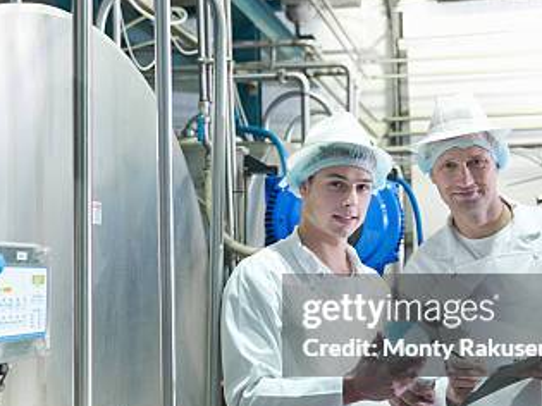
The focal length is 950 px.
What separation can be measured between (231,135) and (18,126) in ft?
2.81

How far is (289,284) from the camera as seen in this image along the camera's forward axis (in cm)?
166

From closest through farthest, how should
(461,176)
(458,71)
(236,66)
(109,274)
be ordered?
(109,274) < (461,176) < (236,66) < (458,71)

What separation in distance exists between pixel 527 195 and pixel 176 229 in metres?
3.96

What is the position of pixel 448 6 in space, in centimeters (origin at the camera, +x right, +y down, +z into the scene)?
(103, -115, 564)

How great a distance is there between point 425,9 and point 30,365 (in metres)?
4.89

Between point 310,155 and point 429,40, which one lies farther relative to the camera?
point 429,40

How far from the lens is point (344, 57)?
5.54 meters

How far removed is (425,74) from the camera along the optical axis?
18.3 ft

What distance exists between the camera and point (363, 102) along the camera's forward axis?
565 cm

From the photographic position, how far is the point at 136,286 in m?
1.45

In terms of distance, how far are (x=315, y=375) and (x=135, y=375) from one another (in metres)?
0.36

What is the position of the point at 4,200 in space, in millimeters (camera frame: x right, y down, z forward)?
(-304, -3, 1061)

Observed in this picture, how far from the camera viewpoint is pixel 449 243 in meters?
1.95

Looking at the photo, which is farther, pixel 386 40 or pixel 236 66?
pixel 386 40

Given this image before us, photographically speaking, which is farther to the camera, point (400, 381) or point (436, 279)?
point (436, 279)

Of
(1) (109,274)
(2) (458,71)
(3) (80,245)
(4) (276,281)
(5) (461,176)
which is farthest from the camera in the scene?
(2) (458,71)

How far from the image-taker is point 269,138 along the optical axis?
2.96 m

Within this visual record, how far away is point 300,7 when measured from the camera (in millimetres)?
4619

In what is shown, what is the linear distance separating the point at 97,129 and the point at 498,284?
89cm

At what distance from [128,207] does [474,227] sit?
2.62ft

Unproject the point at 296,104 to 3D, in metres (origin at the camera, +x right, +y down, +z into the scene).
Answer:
(0.15, -0.57, 5.54)

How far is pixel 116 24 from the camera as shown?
1700 millimetres
